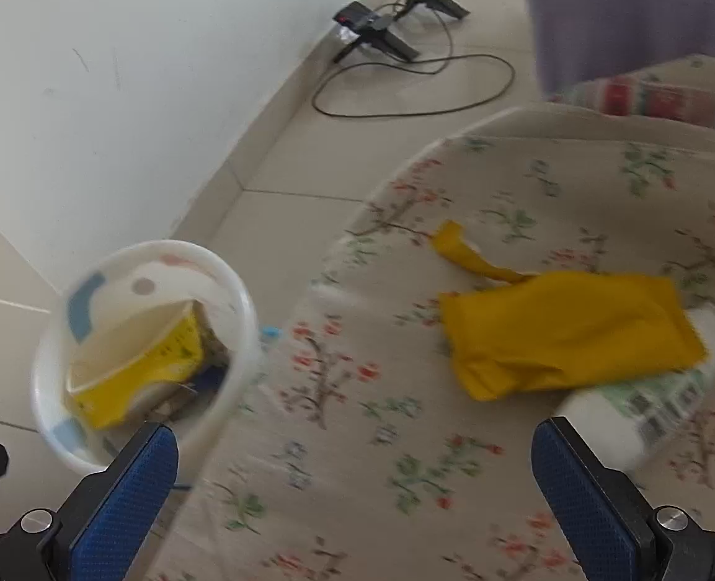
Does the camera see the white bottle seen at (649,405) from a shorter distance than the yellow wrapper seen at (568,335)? yep
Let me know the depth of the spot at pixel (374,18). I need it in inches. 38.5 inches
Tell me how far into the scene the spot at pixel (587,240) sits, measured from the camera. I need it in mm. 233 millimetres
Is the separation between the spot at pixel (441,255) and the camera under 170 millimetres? nope
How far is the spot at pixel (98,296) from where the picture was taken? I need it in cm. 33.3 centimetres
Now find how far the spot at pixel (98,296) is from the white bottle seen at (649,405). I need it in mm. 391 millimetres
